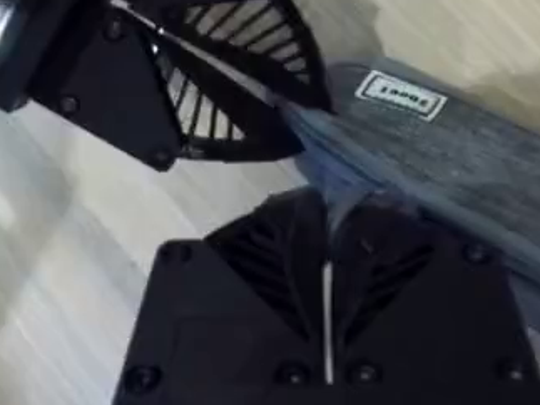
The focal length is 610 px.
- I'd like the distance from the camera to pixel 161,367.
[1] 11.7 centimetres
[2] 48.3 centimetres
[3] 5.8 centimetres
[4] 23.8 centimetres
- [1]
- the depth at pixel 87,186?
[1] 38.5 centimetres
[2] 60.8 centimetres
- [1]
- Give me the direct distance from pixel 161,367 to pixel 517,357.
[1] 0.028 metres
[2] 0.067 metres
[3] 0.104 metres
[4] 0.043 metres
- [2]
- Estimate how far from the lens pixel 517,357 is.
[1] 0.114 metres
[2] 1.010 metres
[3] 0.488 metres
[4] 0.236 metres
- [1]
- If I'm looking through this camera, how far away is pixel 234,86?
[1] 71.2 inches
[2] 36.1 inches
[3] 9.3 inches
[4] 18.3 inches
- [3]
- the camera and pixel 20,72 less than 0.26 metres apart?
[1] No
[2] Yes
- [2]
